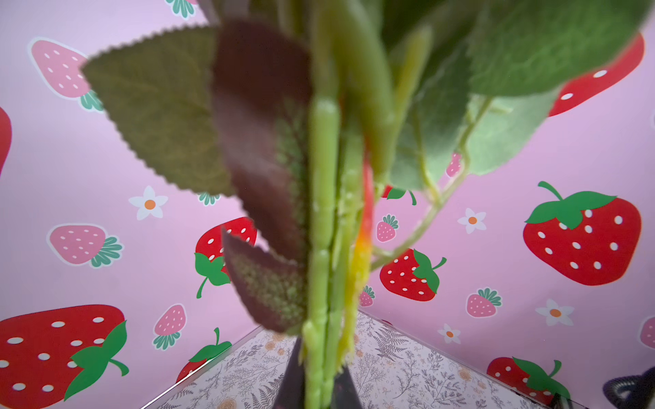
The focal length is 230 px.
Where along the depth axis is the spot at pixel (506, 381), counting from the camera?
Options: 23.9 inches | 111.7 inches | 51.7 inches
23.9 inches
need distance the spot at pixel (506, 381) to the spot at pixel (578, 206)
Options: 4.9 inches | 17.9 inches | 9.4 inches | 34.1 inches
17.9 inches
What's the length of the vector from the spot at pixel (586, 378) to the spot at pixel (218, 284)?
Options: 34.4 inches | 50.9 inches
34.4 inches
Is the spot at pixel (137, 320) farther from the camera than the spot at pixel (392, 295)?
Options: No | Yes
No
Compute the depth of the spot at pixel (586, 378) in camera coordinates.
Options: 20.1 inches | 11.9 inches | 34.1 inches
20.1 inches
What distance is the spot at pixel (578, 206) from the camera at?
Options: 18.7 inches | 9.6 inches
18.7 inches
